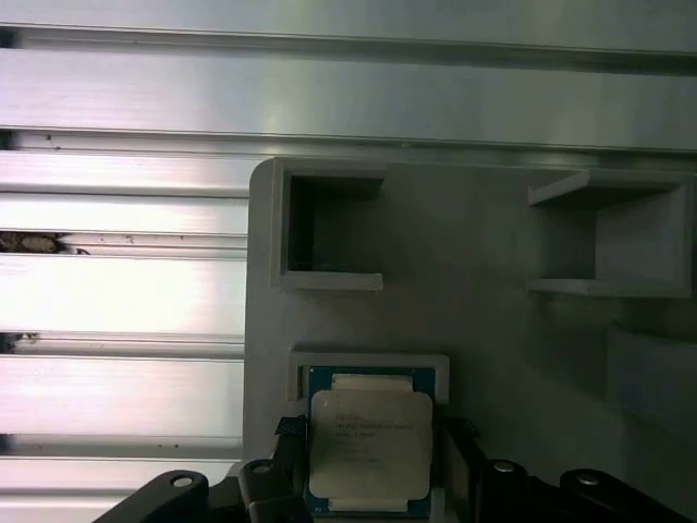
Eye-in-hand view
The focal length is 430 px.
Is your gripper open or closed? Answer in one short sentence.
My gripper is open, with its fingers on either side of the processor.
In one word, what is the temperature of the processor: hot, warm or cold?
I can't tell the processor's temperature from a photo.
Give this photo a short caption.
CPU between gripper fingers over grey fixture
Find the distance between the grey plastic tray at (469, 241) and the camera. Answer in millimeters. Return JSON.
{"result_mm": 165}
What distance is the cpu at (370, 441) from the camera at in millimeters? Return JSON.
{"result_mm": 150}
